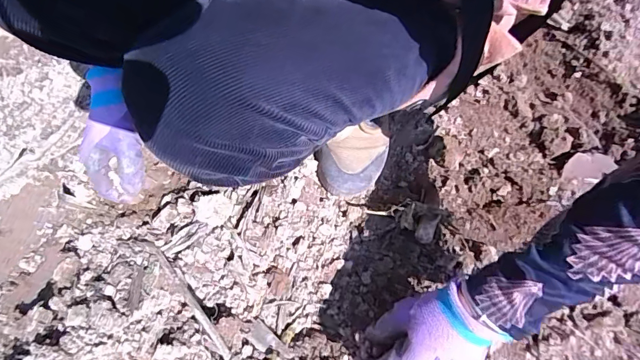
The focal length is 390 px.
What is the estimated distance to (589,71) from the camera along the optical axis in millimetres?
667

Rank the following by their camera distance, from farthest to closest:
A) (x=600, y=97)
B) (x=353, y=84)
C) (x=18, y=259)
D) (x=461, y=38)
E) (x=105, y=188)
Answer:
(x=600, y=97), (x=18, y=259), (x=105, y=188), (x=461, y=38), (x=353, y=84)

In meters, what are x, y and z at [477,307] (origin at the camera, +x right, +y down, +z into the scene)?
(0.132, 0.108, 0.368)

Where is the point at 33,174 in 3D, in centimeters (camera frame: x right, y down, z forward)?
(-40.7, -0.7, 50.8)

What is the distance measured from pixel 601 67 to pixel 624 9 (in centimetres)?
11.8

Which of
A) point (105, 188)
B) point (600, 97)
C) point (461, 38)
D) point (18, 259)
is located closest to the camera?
point (461, 38)

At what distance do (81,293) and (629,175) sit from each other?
53.9 cm

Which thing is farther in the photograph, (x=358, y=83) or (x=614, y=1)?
(x=614, y=1)

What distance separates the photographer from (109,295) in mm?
423

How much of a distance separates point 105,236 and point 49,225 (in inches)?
4.34

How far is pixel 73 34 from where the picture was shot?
227mm

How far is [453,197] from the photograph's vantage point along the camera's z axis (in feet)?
1.90

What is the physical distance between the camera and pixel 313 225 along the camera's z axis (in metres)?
0.52

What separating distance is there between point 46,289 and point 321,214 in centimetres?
36.8

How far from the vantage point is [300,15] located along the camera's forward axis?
9.54 inches

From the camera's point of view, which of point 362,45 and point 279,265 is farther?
point 279,265

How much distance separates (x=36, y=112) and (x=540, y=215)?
72.5 cm

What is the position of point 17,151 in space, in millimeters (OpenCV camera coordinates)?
(-436, -41, 510)

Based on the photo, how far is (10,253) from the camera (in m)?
0.48

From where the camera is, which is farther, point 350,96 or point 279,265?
point 279,265

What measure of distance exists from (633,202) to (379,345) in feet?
0.82

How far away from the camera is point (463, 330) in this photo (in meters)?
0.38

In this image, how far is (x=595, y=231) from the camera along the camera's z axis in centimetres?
33.0
